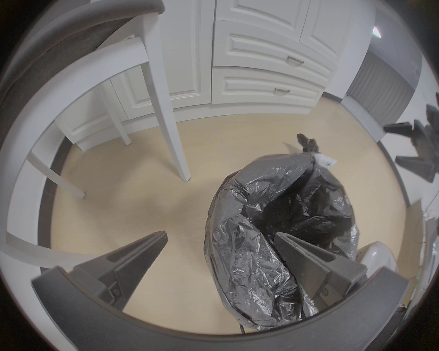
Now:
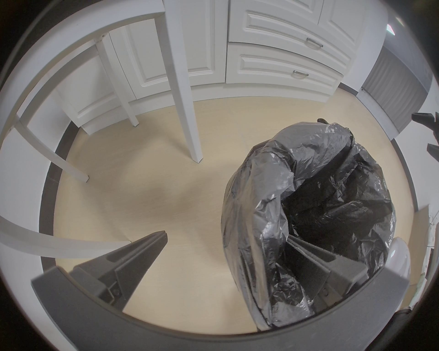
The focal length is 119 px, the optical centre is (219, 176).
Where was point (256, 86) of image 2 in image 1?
[240, 105]
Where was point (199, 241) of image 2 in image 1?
[190, 252]
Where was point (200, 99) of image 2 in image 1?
[188, 119]
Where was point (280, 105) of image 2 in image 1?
[263, 121]
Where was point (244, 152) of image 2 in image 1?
[228, 170]
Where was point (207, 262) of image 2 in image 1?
[198, 271]
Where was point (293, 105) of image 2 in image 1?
[275, 120]
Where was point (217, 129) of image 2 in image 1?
[204, 149]
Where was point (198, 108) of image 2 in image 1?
[186, 128]
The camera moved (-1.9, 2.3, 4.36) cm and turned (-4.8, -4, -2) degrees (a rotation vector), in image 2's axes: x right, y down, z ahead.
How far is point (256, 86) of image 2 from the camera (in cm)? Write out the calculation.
Match in image 1: (240, 105)
Lens distortion: too large to triangulate
Depth by eye ≈ 49.2 cm
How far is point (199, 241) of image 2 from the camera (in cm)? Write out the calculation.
Match in image 1: (190, 252)
Lens distortion: too large to triangulate
Depth by eye ≈ 27.4 cm
